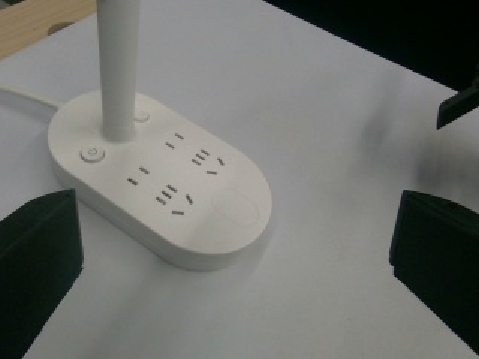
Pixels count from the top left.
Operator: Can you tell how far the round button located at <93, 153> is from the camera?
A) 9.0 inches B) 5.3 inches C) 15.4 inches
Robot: A
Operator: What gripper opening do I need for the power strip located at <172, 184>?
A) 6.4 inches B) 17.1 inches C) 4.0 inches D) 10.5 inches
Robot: C
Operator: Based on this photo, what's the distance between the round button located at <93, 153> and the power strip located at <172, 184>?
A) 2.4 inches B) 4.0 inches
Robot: A
